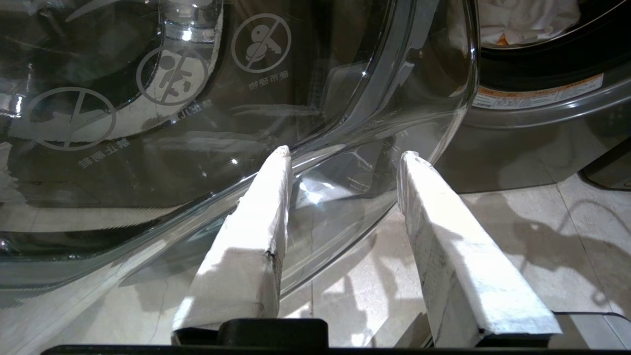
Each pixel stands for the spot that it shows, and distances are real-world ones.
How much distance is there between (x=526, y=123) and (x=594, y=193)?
0.47m

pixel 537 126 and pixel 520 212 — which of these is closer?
pixel 537 126

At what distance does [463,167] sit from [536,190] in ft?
1.02

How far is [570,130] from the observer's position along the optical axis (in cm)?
61.6

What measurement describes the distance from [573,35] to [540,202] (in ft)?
1.43

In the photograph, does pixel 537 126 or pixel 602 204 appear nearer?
pixel 537 126

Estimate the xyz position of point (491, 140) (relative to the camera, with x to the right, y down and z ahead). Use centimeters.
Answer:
(34.2, -7.9, 61.8)

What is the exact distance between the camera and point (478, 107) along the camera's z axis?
562mm

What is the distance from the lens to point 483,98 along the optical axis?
556 millimetres

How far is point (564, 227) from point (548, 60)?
46.0 centimetres

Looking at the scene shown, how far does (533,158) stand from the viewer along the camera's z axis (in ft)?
2.30

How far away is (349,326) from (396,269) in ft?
0.54

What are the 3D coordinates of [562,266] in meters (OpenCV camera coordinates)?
(0.585, 0.200, 0.750)

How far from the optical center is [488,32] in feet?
1.90

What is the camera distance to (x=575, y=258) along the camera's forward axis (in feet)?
2.50

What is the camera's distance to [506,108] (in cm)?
56.8

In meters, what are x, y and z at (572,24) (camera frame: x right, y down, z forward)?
(0.464, -0.281, 0.574)

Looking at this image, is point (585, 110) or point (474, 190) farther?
point (474, 190)

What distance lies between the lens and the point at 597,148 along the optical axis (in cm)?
69.9

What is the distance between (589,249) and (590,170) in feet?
0.69

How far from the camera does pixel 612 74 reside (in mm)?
536
